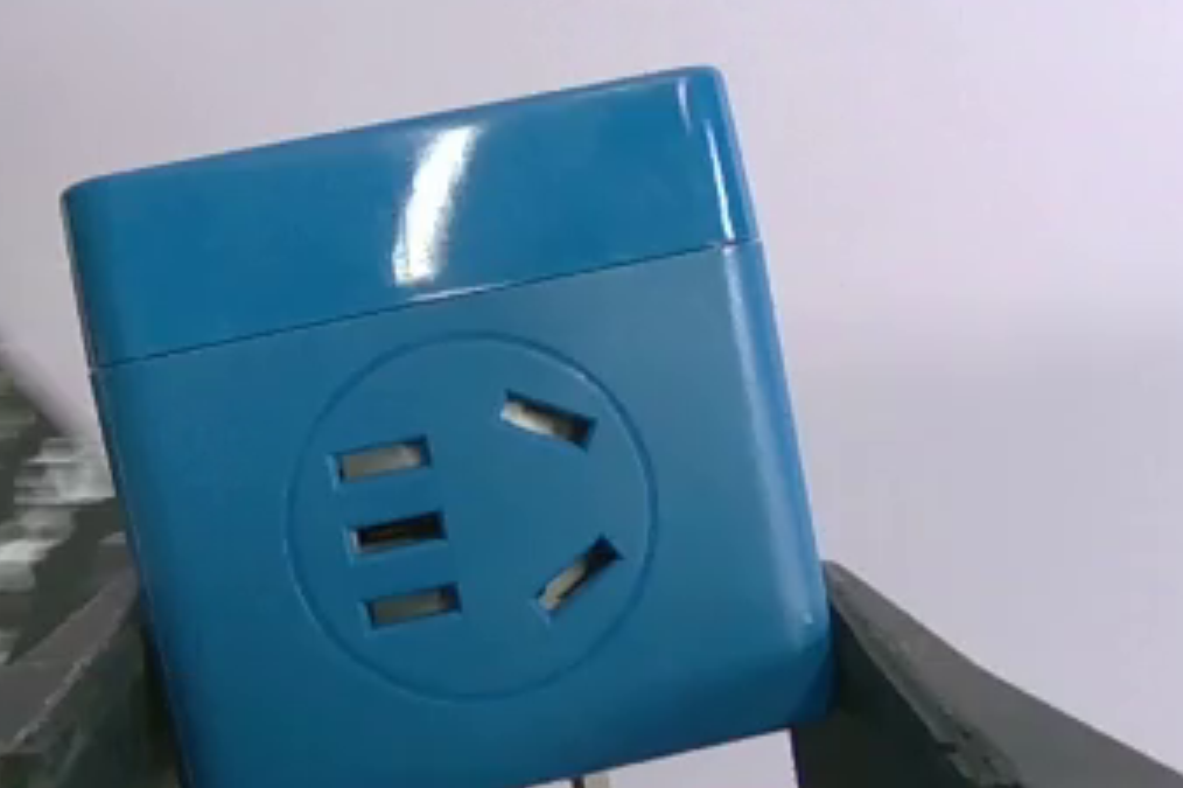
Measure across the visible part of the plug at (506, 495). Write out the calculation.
Physical size ≈ 5.6 cm
Edges: (137, 564), (795, 442)
Size in pixels = √((795 − 137)² + (564 − 442)²) = 669 px
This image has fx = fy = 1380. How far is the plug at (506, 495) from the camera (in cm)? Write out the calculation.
Distance = focal length × physical size / size in pixels = 1380 × 5.6 / 669 = 11.6 cm
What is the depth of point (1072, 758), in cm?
8.9
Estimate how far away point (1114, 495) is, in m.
0.534
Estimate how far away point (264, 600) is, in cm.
11.2
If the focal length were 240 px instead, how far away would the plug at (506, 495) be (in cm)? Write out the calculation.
Distance = focal length × physical size / size in pixels = 240 × 5.6 / 669 = 2.0 cm
